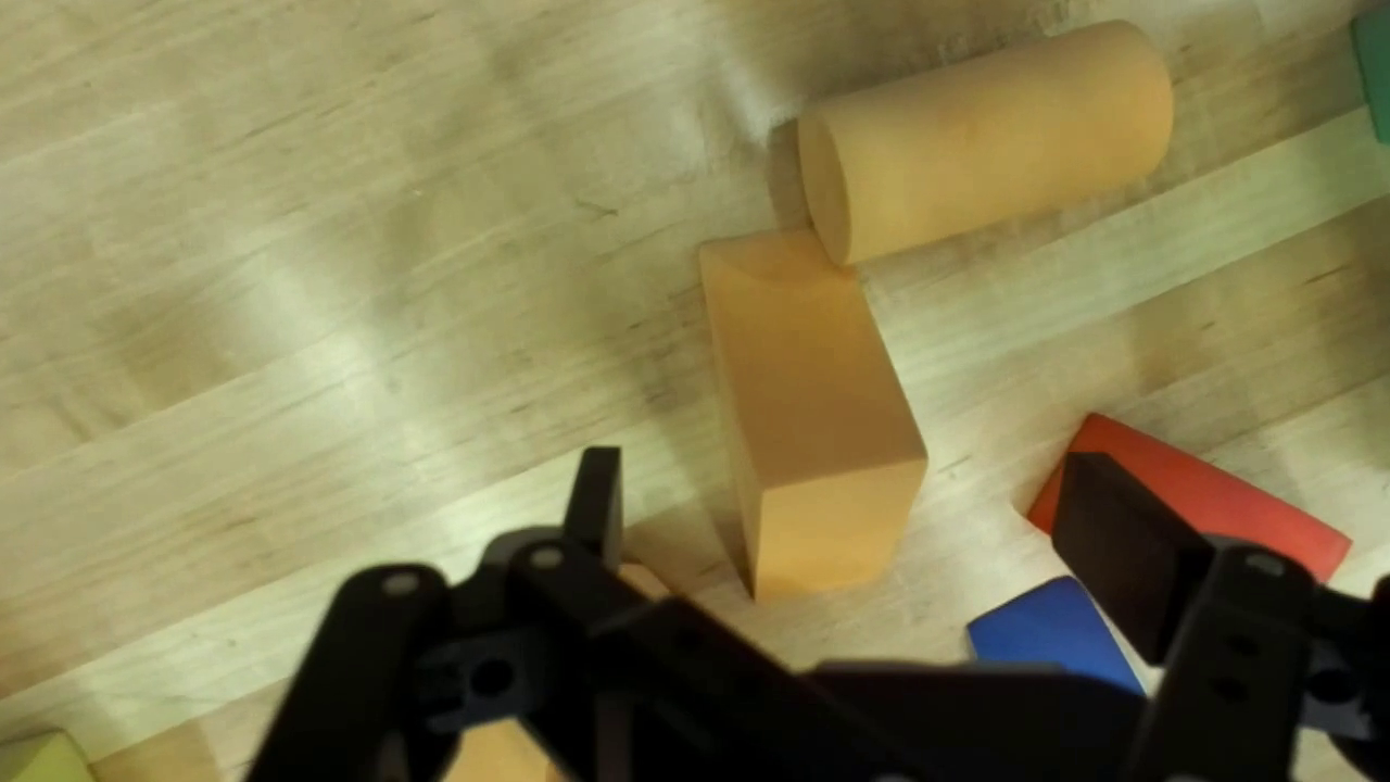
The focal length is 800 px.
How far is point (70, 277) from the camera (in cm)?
19.2
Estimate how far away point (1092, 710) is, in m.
0.088
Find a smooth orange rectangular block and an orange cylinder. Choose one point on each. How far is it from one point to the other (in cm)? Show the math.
Smooth orange rectangular block: pixel (828, 452), depth ≈ 17.1 cm
Orange cylinder: pixel (982, 142), depth ≈ 17.0 cm
Difference across the image ≈ 7.4 cm
Depth difference = 17.1 − 17.0 = 0.1 cm
Distance = √(difference across the image² + depth difference²) = √(7.4² + 0.1²) = 7.4 cm
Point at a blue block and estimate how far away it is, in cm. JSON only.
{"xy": [1045, 628], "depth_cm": 23.0}
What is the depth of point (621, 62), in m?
0.195
